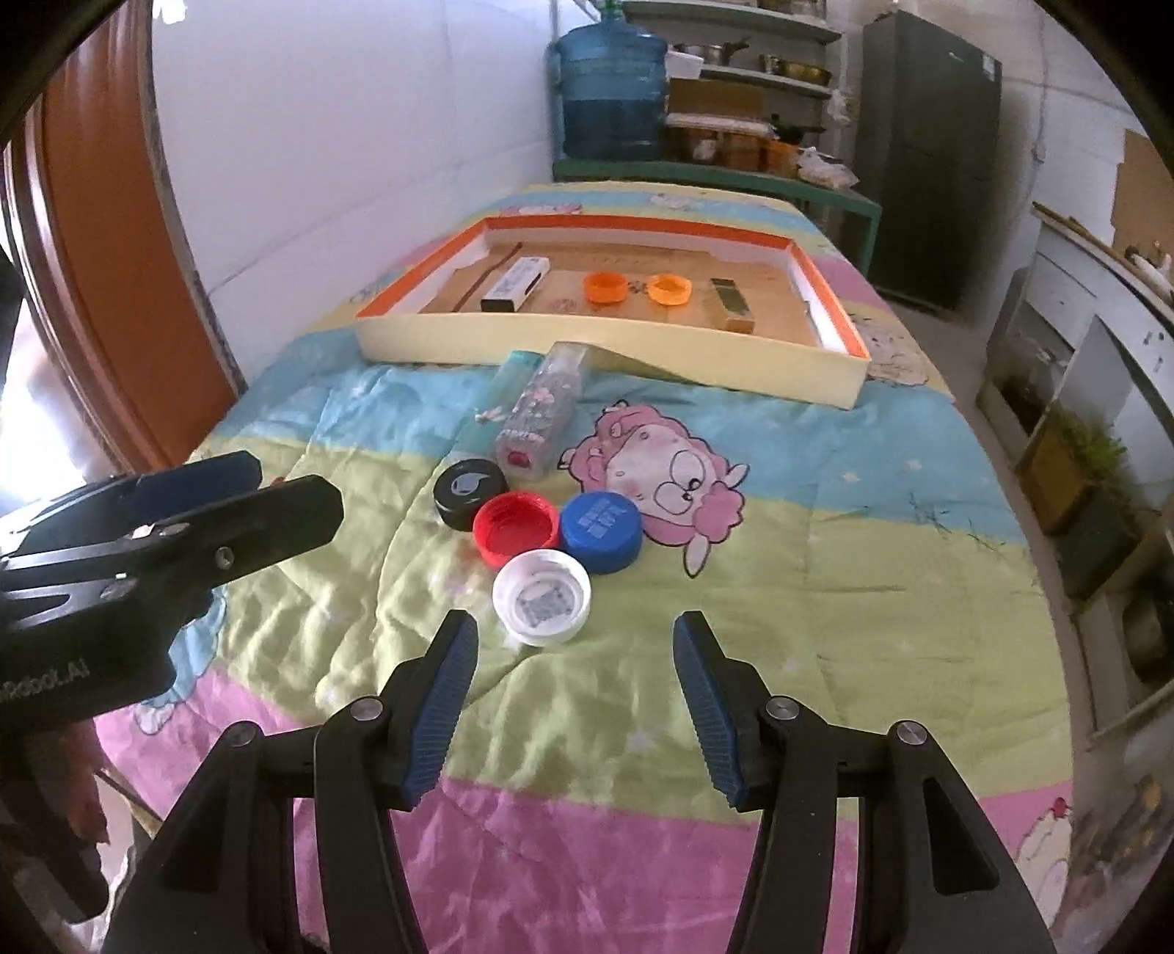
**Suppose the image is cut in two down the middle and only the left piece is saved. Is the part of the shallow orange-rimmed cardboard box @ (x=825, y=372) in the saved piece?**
no

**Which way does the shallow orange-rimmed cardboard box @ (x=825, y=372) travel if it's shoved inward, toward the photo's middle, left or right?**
left

